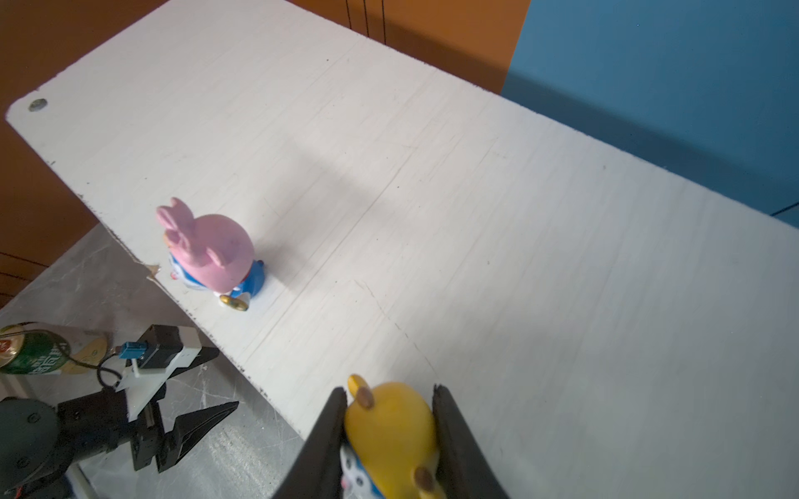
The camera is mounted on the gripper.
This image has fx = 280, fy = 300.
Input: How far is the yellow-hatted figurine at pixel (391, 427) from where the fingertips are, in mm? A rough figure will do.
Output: Roughly 17 millimeters
